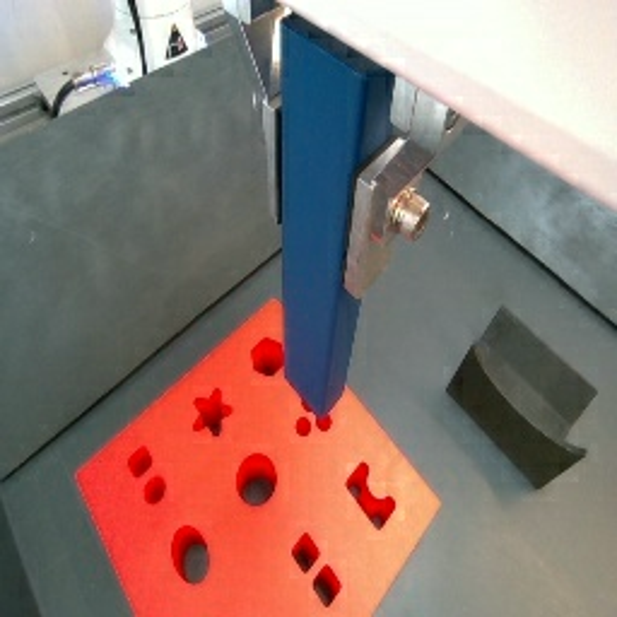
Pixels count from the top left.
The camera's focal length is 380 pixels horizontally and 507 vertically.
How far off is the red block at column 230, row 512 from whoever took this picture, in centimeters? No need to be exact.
That's 32 centimeters.
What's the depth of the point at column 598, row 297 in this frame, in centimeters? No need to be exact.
Roughly 49 centimeters.
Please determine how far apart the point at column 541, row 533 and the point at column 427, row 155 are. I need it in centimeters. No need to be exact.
Estimated: 38 centimeters.
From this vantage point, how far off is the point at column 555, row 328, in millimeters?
Its depth is about 489 millimeters.
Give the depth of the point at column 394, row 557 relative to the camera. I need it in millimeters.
Somewhere near 309 millimeters.
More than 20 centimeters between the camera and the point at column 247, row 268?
Yes
